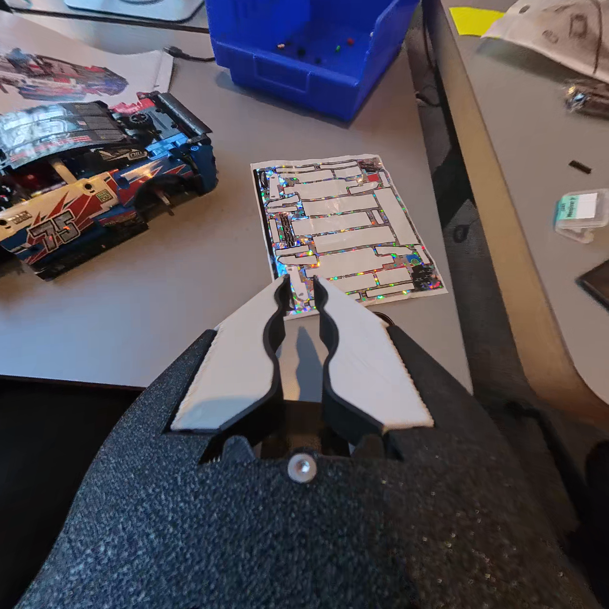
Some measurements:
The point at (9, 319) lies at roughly 21.0 cm from the camera.
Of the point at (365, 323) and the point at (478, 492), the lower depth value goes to the point at (478, 492).
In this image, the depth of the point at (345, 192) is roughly 29.3 cm.
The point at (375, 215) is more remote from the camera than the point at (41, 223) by 7.3 cm.
